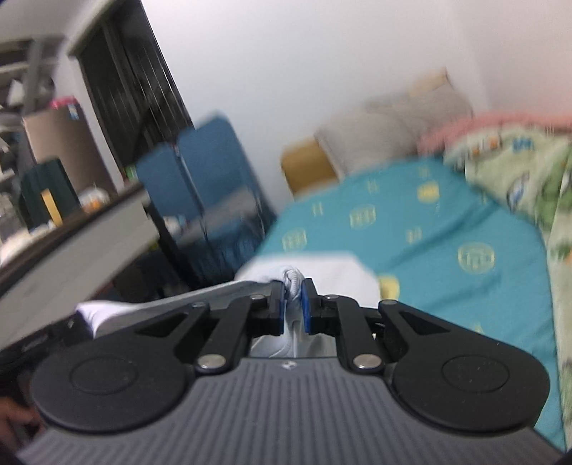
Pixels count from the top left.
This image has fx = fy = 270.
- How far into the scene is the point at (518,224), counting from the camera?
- 38.5cm
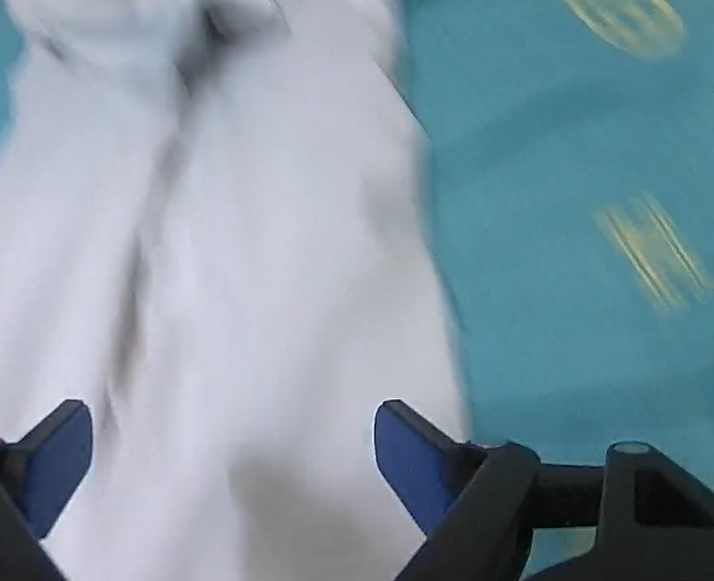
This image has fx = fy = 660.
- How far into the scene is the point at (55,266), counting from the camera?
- 30.1cm
